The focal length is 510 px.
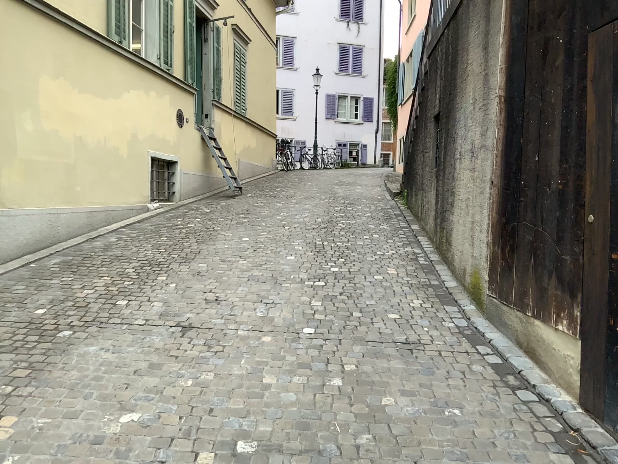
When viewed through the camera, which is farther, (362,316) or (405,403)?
(362,316)

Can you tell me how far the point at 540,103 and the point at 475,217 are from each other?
144 centimetres

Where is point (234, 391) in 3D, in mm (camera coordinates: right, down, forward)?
(-410, 935, 3025)

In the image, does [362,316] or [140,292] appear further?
[140,292]

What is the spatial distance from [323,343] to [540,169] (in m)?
1.92

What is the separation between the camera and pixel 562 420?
2.86 m

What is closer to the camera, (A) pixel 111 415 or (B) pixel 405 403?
(A) pixel 111 415

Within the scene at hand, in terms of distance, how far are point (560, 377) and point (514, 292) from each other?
78 cm

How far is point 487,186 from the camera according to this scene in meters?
4.33

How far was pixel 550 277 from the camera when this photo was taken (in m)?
3.28

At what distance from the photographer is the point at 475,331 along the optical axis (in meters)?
4.23

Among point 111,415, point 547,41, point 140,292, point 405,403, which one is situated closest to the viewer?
point 111,415

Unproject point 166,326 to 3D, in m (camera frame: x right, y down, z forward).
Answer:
(-1.06, 0.73, 3.97)

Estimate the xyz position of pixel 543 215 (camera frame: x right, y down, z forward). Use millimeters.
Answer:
(1571, -112, 3381)

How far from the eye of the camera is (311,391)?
307 cm

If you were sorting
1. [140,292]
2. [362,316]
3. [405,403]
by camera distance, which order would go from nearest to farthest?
[405,403] < [362,316] < [140,292]

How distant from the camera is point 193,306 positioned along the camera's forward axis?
14.4ft

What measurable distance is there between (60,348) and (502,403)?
286 cm

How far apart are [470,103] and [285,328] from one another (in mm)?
2805

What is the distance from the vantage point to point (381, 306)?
464cm

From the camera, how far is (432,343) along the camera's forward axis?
3910mm

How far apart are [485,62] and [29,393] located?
168 inches

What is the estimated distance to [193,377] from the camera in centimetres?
319
